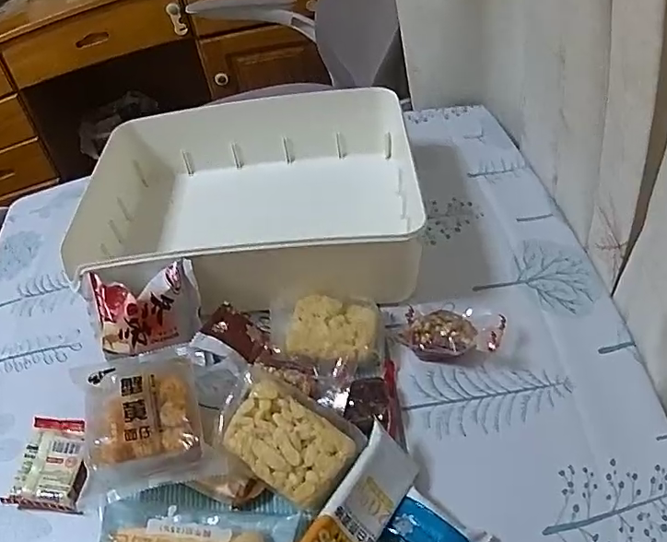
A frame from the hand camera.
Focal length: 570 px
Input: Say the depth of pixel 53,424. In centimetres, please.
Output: 42.1 cm
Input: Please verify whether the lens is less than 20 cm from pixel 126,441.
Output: No
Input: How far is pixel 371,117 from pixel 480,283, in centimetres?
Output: 22.5 cm
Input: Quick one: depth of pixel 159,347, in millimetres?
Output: 428 mm
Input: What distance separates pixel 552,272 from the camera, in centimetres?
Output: 50.0 cm
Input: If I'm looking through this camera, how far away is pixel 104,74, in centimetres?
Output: 171.0 cm
